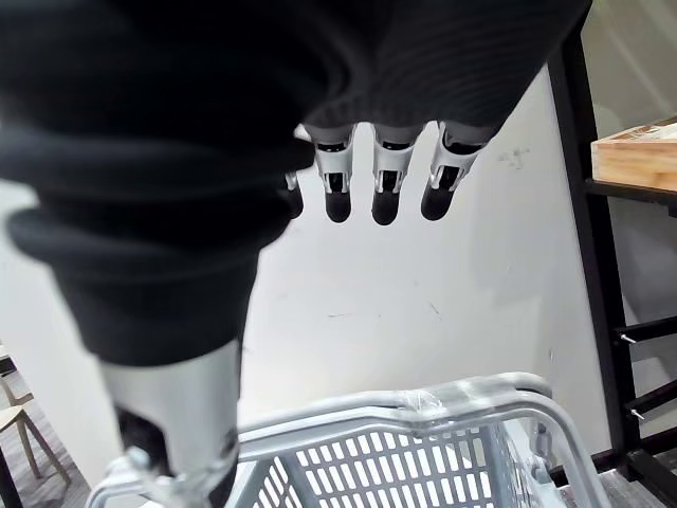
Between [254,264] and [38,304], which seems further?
[38,304]

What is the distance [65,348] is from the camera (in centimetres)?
61.4

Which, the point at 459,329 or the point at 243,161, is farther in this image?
the point at 459,329

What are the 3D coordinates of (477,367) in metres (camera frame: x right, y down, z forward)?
(0.290, 0.199, 0.629)

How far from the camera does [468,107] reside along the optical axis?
7.5cm

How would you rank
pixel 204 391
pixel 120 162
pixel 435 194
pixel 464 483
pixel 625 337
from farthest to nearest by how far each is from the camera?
pixel 625 337
pixel 464 483
pixel 435 194
pixel 204 391
pixel 120 162

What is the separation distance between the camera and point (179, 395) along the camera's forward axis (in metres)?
0.065

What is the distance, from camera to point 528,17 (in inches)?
2.16

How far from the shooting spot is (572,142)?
51.8 cm

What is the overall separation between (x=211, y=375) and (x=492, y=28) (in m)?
0.085

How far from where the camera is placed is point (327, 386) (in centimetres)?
64.4

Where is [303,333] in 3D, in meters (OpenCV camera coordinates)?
(-0.052, 0.131, 0.621)

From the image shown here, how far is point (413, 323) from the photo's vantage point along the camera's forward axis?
0.613 metres

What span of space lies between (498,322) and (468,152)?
57.2 centimetres

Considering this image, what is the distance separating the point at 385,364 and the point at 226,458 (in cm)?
58.6

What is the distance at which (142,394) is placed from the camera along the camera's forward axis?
64 millimetres

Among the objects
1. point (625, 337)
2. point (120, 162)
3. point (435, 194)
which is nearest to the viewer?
point (120, 162)

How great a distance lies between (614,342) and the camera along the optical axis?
58.3cm

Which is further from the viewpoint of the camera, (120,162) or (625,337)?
(625,337)

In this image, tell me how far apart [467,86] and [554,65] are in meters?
0.615

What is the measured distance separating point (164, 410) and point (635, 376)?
86.1 cm

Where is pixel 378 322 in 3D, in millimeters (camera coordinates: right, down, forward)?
(92, 107, 613)

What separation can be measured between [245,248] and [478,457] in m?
0.392
